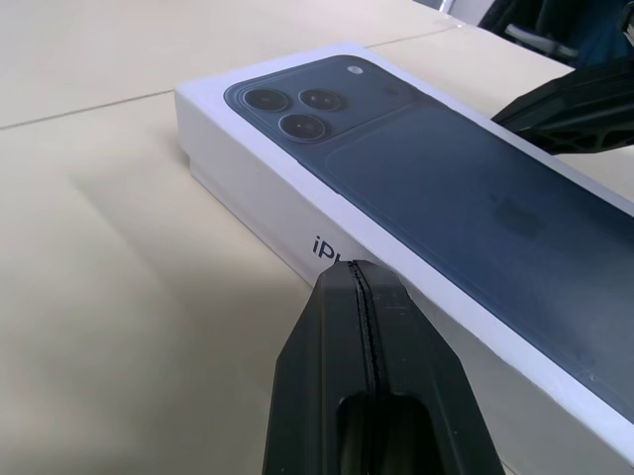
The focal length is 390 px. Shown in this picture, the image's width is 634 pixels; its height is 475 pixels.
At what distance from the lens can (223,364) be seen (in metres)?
0.108

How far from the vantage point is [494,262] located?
0.096 m

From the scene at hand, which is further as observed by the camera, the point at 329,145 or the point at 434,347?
the point at 329,145

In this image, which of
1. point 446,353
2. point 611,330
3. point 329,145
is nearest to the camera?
point 446,353

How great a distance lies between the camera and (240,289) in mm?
127

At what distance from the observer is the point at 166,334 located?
110mm

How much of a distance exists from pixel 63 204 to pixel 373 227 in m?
0.110

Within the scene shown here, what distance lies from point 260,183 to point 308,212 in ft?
0.068

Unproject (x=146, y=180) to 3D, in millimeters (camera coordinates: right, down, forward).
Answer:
(-67, -24, 153)

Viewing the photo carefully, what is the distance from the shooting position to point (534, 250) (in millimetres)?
101

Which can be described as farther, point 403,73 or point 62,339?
point 403,73

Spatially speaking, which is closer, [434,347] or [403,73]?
[434,347]

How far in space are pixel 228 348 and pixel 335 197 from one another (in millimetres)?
52

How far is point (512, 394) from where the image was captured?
0.085m

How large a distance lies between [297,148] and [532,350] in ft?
0.256

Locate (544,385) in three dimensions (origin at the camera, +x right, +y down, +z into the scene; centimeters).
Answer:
(4.6, 2.9, 7.8)

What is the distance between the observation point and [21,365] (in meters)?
0.097

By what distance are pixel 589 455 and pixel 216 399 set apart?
8.4cm

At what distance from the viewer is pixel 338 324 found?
0.069 meters

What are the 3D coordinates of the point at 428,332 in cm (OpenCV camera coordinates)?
(2.0, 1.7, 7.2)

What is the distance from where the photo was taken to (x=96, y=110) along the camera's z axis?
0.592ft

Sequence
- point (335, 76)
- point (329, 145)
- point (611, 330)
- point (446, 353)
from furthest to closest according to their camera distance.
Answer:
point (335, 76), point (329, 145), point (611, 330), point (446, 353)

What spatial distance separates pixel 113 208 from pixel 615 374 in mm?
154
